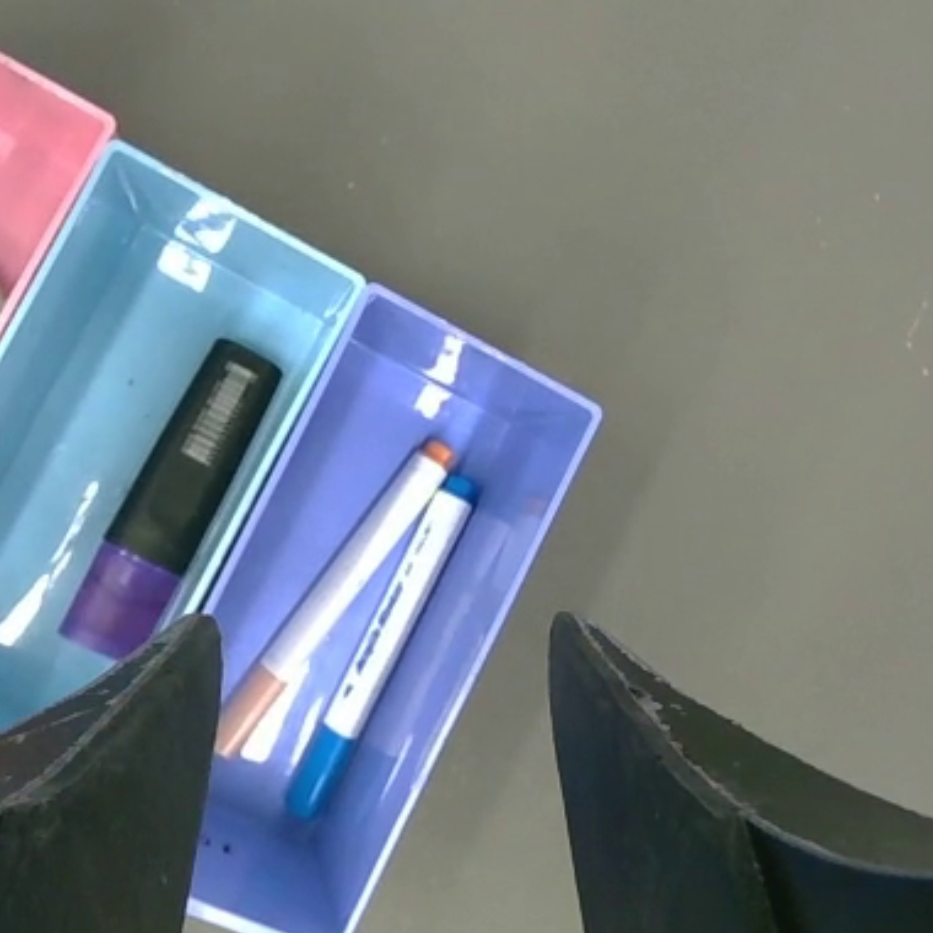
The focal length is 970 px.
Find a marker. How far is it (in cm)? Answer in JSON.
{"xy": [322, 767], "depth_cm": 31.2}
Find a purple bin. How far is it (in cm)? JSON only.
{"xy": [290, 882], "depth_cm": 28.4}
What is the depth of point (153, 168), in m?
0.240
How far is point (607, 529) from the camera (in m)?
0.341
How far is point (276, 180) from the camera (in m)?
0.320
